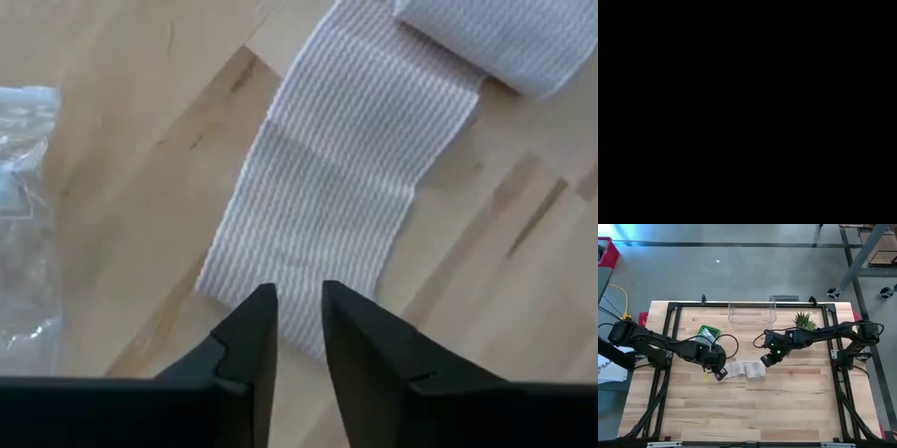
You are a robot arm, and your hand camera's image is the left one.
| the ribbed cloth at (336, 199) relative offset (hand frame) | 2.5 centimetres right, 0.5 centimetres up and 7.7 centimetres forward |
